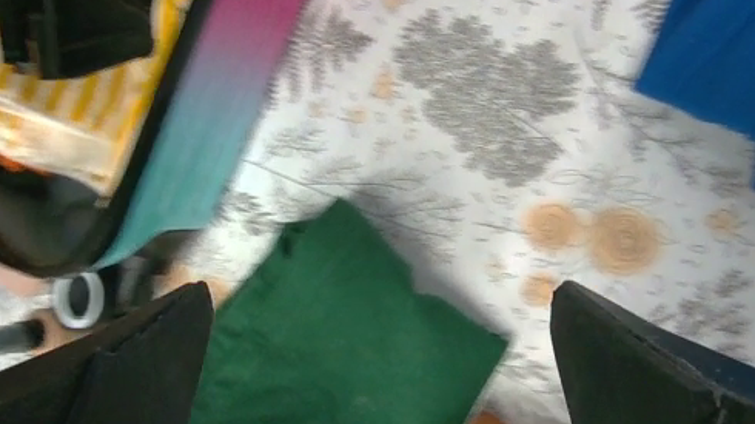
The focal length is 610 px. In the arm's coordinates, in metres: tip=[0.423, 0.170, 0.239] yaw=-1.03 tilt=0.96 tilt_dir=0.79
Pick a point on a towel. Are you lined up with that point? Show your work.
Towel: pixel (342, 380)
Spot straight below the gripper: (510, 262)
Offset right in the image ≈ -0.101 m
Offset up in the image ≈ -0.073 m
Image right, in the arm's axes = (cos(yaw), sin(yaw)) = (cos(-1.03), sin(-1.03)) = (0.515, -0.857)
Image up, in the arm's axes = (-sin(yaw), cos(yaw)) = (0.857, 0.515)
Move = offset right × image right + offset up × image up = -0.101 × (0.515, -0.857) + (-0.073) × (0.857, 0.515) = (-0.115, 0.049) m
Target = tip + move = (0.423, 0.170) + (-0.115, 0.049) = (0.308, 0.219) m
Length of the move = √((-0.115)² + 0.049²) = 0.125 m
Lined up (within 0.02 m)? 0.125 ≥ 0.02, so no
